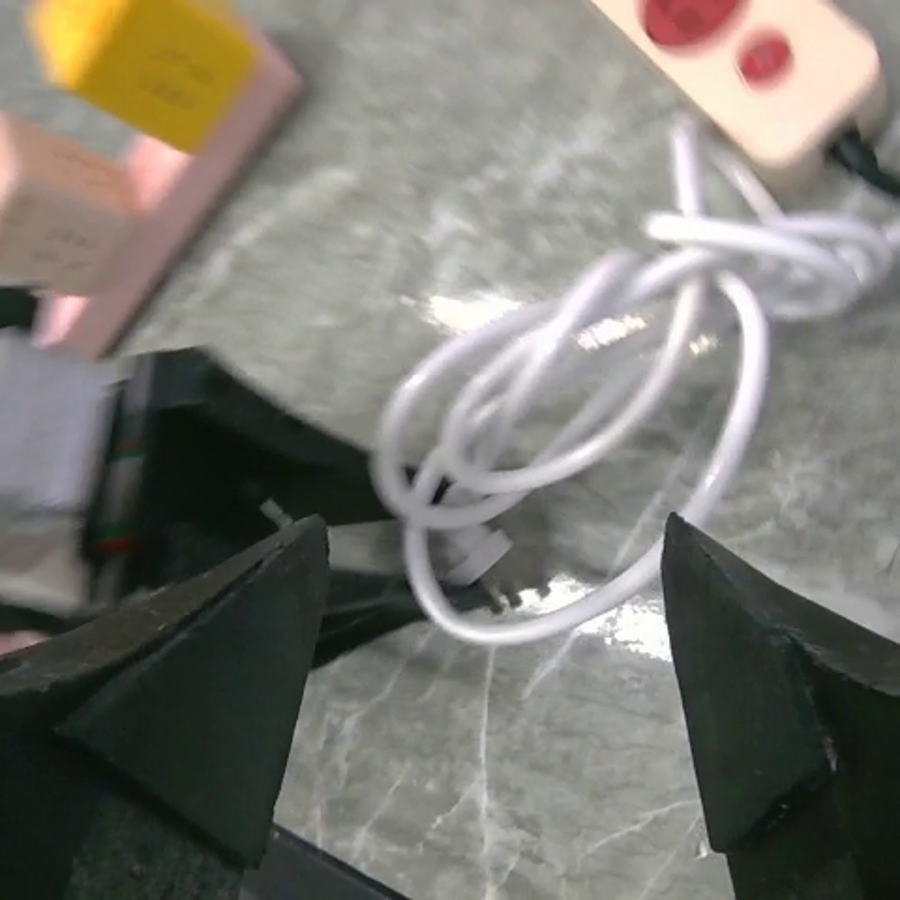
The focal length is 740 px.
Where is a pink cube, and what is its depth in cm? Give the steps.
Pixel: (34, 207)
Opposite edges: (6, 275), (64, 137)
Size in the image = √((64 - 6)² + (275 - 137)²) = 150 px
True size ≈ 7.1 cm
Distance = focal length · true size / size in the image = 740 · 7.1 / 150 = 35.0 cm
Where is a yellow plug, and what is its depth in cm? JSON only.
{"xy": [158, 64], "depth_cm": 30.3}
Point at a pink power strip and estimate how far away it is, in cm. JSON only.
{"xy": [179, 186], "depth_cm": 35.5}
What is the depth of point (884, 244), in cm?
22.0
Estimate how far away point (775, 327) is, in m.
0.257
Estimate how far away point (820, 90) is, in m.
0.225
